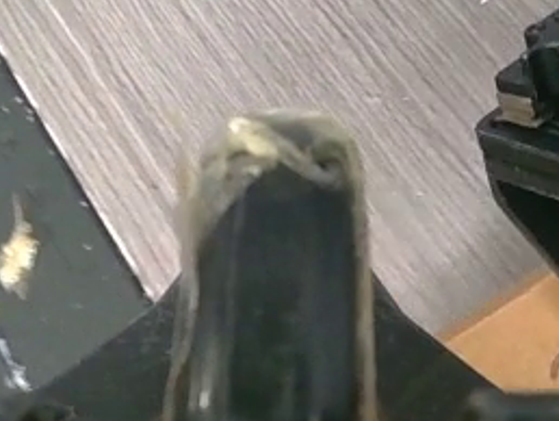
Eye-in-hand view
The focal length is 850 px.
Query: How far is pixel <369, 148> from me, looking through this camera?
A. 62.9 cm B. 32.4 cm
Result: B
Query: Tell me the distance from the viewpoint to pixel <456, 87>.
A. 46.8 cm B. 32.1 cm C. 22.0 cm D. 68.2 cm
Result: B
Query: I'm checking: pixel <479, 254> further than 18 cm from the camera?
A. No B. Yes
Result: B
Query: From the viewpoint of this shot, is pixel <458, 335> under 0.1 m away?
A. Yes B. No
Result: B
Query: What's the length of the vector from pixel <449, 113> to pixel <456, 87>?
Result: 1.1 cm
